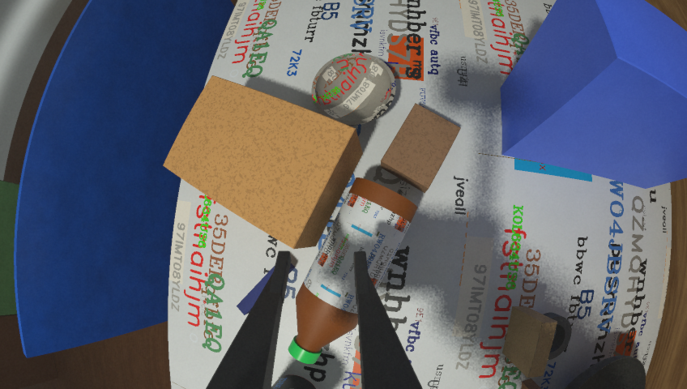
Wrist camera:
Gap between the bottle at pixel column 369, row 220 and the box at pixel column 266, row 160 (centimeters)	1.1 cm
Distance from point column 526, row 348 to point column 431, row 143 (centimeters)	21.3 cm
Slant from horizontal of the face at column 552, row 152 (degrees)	90 degrees
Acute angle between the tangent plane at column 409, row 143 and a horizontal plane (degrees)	0 degrees
